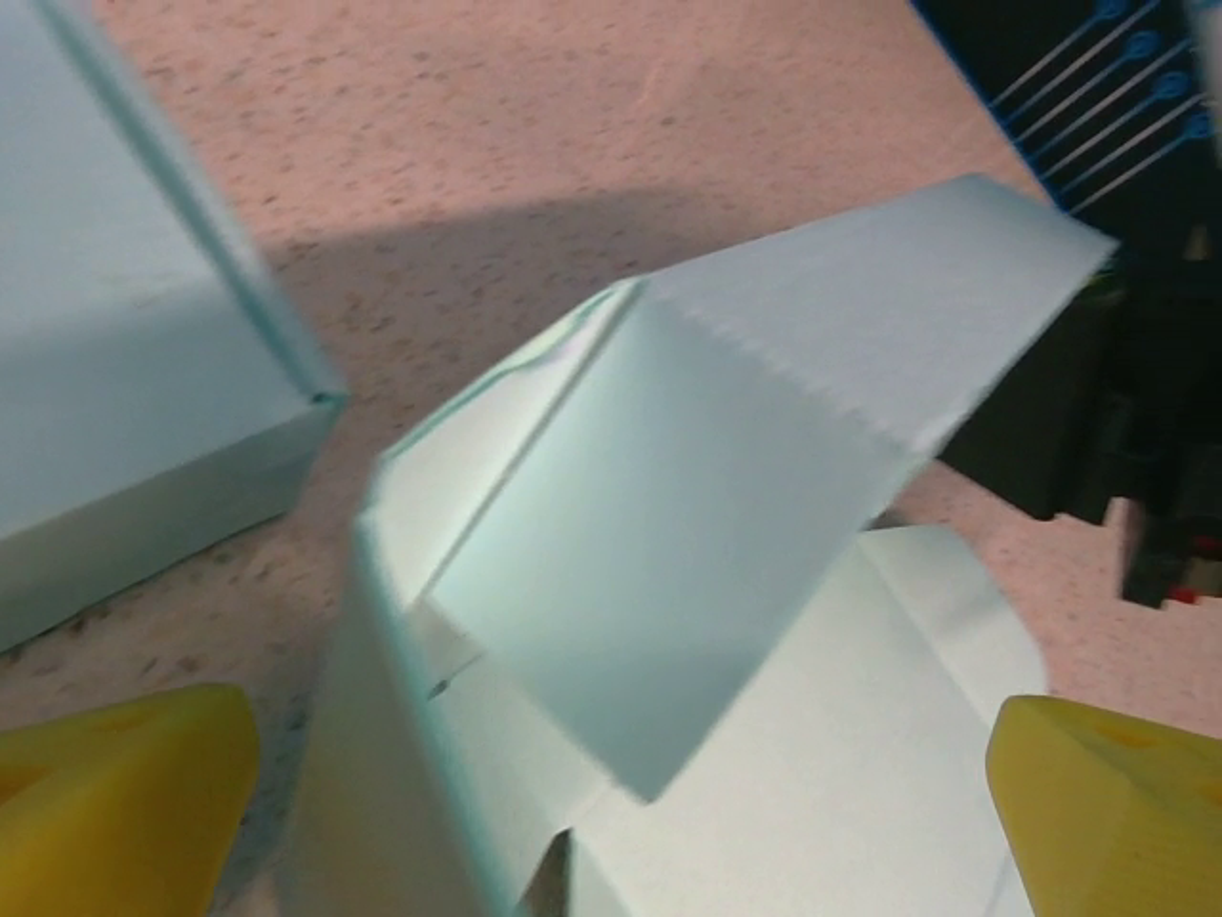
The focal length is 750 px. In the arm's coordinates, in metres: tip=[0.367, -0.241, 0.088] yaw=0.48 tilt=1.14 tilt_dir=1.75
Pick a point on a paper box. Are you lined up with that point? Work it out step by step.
Paper box: pixel (631, 654)
Where the gripper would land if lowered vertically: (621, 730)
Error right in the image ≈ -0.011 m
Error up in the image ≈ 0.002 m
Image right, in the arm's axes = (cos(yaw), sin(yaw)) = (cos(0.48), sin(0.48)) = (0.887, 0.462)
Image up, in the arm's axes = (-sin(yaw), cos(yaw)) = (-0.462, 0.887)
Move = error right × image right + error up × image up = -0.011 × (0.887, 0.462) + 0.002 × (-0.462, 0.887) = (-0.011, -0.003) m
Target = tip + move = (0.367, -0.241) + (-0.011, -0.003) = (0.356, -0.244) m
Distance to move = √((-0.011)² + (-0.003)²) = 0.011 m
Lined up (within 0.02 m)? 0.011 < 0.02, so yes
